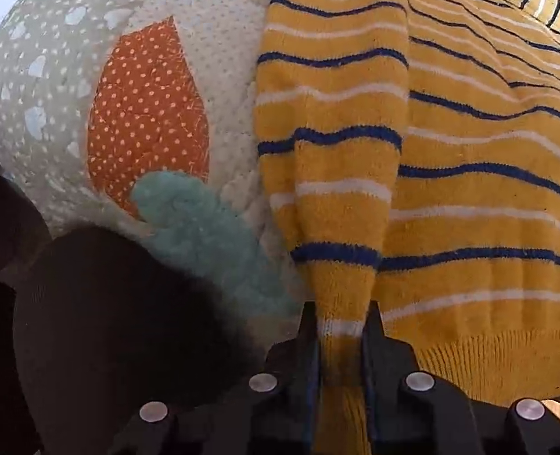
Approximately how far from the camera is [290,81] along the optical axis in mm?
139

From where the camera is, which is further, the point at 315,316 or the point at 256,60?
the point at 256,60

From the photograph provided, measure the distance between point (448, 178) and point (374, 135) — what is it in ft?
0.132

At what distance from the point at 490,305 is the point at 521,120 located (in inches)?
3.91

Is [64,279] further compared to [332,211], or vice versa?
[64,279]

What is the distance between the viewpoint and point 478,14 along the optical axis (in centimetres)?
20.1

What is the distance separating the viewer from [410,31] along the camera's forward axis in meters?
0.166

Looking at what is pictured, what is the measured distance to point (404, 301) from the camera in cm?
12.8

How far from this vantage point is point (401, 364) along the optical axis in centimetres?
8.3

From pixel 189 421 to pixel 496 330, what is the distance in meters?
0.127

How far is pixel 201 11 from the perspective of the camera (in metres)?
0.151

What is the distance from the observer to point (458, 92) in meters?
0.154

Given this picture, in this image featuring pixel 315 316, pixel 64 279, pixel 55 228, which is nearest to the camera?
pixel 315 316

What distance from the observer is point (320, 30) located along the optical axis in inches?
6.04

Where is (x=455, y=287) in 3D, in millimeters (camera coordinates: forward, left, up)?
(130, -70, -25)

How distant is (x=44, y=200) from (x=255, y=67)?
157 mm

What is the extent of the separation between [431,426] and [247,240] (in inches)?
4.16

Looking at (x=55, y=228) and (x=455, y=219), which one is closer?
(x=455, y=219)

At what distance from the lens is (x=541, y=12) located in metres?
0.230

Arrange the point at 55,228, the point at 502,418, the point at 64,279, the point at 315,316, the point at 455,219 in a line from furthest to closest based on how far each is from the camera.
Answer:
1. the point at 55,228
2. the point at 64,279
3. the point at 455,219
4. the point at 315,316
5. the point at 502,418

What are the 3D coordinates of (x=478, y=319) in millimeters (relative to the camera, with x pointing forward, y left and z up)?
(128, -81, -39)

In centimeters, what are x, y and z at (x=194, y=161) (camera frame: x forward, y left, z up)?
(14.1, 3.5, 2.6)

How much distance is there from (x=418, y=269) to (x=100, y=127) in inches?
5.84
